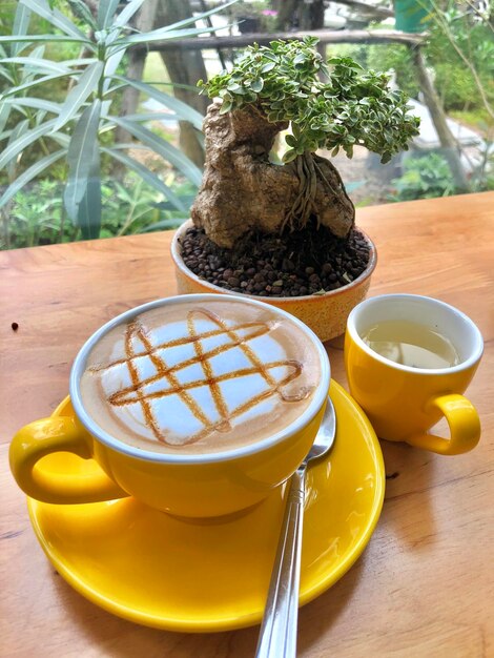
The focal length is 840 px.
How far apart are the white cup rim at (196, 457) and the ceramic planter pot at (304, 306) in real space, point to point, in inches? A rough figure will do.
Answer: 6 in
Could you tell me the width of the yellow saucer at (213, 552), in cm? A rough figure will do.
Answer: 14 cm
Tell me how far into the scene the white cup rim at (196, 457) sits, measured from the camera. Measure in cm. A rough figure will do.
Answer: 34 cm
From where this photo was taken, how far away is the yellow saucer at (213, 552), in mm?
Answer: 371 mm
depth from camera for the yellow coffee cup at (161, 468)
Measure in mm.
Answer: 337 mm
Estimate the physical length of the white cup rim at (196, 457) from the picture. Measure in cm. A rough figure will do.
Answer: 11 cm
